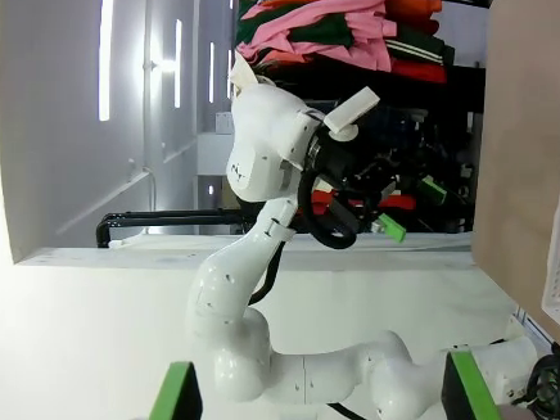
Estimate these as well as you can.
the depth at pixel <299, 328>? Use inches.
79.1
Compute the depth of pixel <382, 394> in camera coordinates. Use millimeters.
859
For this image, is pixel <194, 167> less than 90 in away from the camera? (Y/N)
N
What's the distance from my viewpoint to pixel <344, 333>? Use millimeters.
2025
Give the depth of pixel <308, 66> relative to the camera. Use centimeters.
179.6
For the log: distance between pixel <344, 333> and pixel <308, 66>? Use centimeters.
116.2
